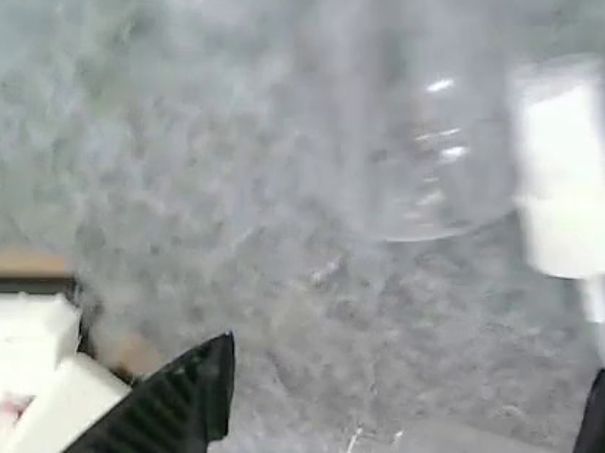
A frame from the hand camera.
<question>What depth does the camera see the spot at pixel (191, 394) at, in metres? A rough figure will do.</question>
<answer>Approximately 0.11 metres.</answer>
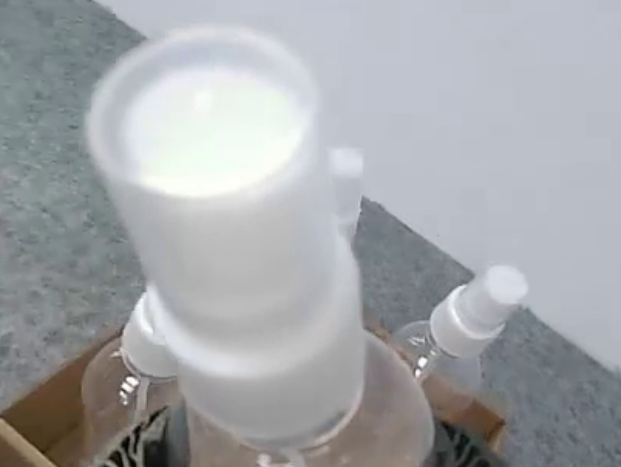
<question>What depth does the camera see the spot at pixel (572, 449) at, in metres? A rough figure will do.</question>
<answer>Approximately 0.41 metres.</answer>
